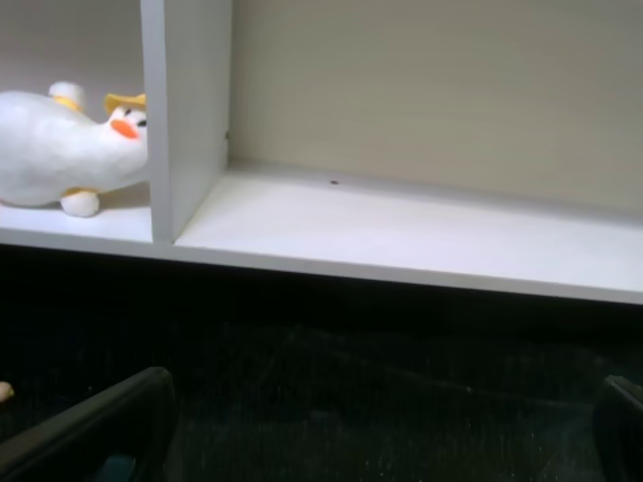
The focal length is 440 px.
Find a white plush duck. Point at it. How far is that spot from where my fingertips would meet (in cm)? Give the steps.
Where the fingertips would meet: pixel (386, 380), depth: about 9.9 cm
White plush duck: pixel (51, 147), depth: about 27.6 cm
Forward = object depth - fingertip depth = 27.6 - 9.9 = 17.7 cm
Right of the fingertips: about -21.2 cm
Down from the fingertips: about -9.2 cm
Total distance = sqrt(forward^2 + right^2 + down^2) = sqrt(17.7^2 + (-21.2)^2 + (-9.2)^2) = 29.1 cm
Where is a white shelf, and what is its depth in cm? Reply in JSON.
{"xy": [468, 234], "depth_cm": 38.8}
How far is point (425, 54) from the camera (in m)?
0.44
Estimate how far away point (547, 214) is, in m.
0.48
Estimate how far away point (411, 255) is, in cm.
33.1
